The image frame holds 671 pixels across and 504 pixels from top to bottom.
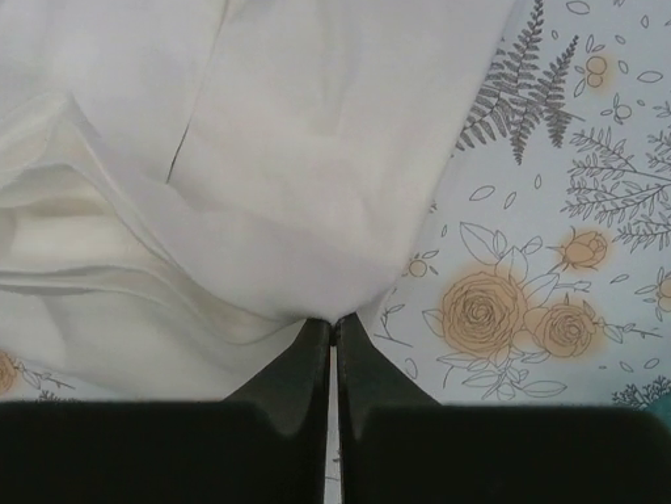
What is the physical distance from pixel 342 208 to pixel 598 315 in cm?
13.3

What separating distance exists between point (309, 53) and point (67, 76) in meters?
0.11

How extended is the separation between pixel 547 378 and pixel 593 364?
2.3 centimetres

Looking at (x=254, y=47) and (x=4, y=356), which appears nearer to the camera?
(x=254, y=47)

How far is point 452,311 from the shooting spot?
248mm

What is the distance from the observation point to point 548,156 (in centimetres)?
23.6

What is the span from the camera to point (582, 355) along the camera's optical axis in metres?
0.25

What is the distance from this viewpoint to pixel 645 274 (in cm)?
24.0

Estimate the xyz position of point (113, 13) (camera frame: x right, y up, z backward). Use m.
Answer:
(-0.104, 0.111, -0.238)

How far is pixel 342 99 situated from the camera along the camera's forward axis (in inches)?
9.33

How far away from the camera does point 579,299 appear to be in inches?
9.59

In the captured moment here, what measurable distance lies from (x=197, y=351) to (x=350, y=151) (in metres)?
0.11

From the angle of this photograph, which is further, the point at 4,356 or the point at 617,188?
the point at 4,356

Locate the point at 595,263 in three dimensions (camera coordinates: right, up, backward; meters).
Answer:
(0.123, -0.005, -0.241)

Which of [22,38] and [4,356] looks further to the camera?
[4,356]

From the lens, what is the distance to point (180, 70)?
9.44 inches

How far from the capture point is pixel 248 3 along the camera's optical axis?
0.770 ft

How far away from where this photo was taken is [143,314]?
0.20 metres

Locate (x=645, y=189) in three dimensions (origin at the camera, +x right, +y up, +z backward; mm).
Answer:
(143, 29, -235)

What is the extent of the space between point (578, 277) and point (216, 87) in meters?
0.19
